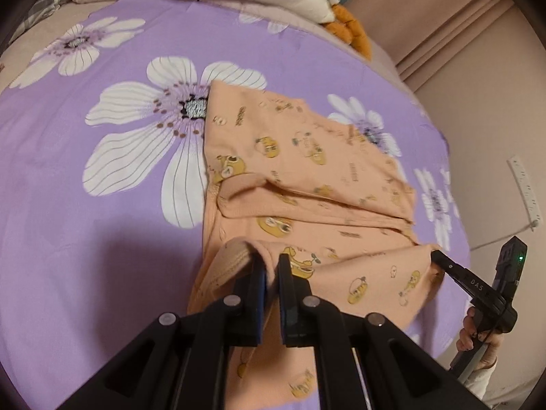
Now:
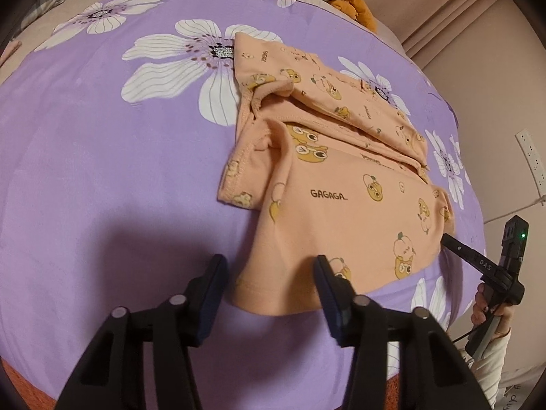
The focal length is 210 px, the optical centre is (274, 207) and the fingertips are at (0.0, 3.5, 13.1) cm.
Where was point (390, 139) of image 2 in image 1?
[375, 206]
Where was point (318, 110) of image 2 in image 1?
[295, 192]
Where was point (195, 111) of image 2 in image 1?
[156, 208]
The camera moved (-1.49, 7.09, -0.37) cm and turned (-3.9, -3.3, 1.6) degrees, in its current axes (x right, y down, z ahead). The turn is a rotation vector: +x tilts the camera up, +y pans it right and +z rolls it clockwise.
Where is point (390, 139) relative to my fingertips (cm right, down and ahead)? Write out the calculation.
In image 1: (375, 206)
Lens distortion: too large to triangulate
Estimated depth ≈ 25.8 cm
Right of the camera ≈ 16.8 cm
Down from the camera ≈ -9.9 cm
From the fingertips = (right, down, depth) - fingertips = (16.8, -9.9, 25.8) - (0.0, 3.5, 13.1) = (16.8, -13.4, 12.7) cm
Between the fingers? no
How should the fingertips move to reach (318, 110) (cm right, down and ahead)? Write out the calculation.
In image 1: (295, 192)
Lens distortion: too large to triangulate
Estimated depth ≈ 19.3 cm
Right of the camera ≈ 4.5 cm
Down from the camera ≈ -9.8 cm
From the fingertips = (right, down, depth) - fingertips = (4.5, -9.8, 19.3) - (0.0, 3.5, 13.1) = (4.5, -13.3, 6.2) cm
Between the fingers? no
